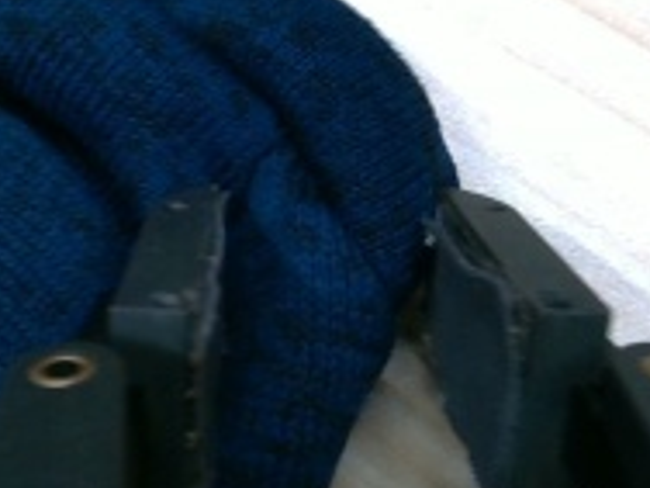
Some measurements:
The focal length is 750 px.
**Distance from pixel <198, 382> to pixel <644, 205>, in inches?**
roughly 3.1 inches

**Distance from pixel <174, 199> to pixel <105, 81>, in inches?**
roughly 0.7 inches

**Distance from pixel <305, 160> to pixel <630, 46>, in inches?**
roughly 2.6 inches

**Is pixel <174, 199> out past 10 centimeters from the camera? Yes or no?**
no

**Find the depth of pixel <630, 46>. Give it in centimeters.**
roughly 12.4 centimeters

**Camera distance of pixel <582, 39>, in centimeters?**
roughly 12.5 centimeters

